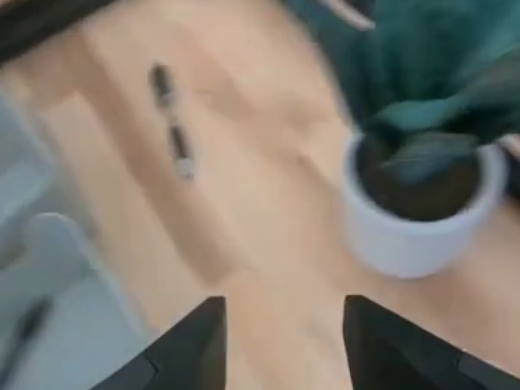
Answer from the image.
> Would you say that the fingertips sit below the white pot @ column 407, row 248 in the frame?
yes
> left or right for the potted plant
right
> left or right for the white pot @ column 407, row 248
right
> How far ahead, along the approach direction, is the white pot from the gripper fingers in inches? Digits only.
6.8
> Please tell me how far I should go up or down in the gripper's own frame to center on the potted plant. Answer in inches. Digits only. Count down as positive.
-2.5
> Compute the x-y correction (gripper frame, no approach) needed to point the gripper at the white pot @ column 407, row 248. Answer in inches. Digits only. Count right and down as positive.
[3.7, 2.2]
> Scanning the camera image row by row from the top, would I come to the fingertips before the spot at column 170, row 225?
no
